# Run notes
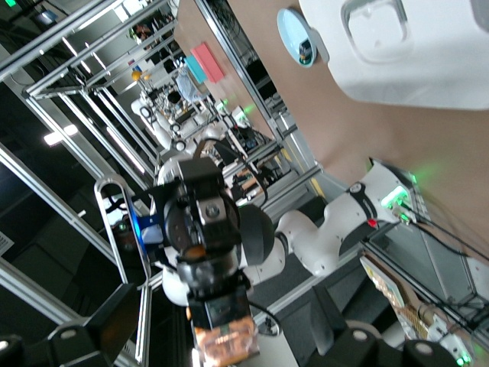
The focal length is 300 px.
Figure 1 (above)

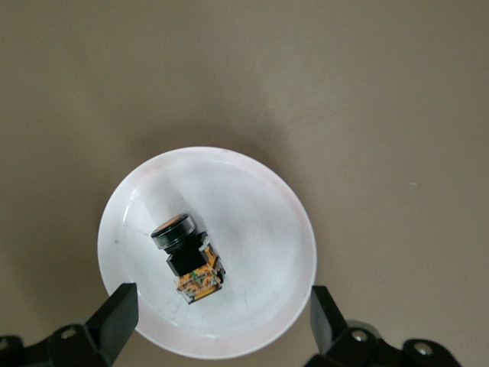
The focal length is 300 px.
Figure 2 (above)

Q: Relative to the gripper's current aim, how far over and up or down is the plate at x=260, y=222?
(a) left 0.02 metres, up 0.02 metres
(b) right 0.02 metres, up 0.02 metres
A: b
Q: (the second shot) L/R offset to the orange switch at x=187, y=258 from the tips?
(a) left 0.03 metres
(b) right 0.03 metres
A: a
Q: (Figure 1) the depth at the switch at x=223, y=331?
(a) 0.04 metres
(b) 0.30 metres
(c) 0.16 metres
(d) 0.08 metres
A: c
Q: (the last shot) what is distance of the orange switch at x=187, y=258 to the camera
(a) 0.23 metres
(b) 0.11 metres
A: a
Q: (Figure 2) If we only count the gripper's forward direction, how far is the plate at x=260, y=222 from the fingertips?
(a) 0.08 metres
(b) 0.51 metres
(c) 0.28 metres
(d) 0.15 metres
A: a
